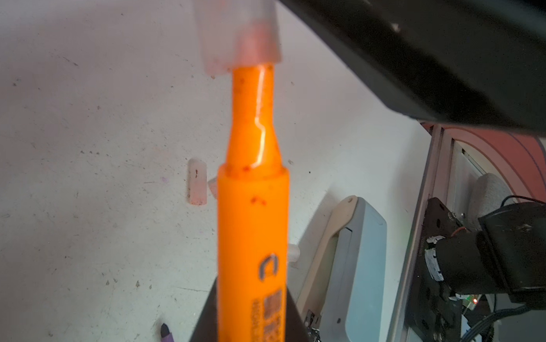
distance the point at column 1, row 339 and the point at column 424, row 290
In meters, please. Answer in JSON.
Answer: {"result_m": 0.385}
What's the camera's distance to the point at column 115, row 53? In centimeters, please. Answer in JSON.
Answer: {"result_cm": 24.8}
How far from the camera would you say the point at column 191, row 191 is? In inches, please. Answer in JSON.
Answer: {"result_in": 9.5}
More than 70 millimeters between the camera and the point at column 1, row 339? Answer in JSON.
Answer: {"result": true}
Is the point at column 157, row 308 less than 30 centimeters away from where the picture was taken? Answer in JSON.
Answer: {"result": true}
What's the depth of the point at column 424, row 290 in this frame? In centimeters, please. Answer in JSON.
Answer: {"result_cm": 34.0}
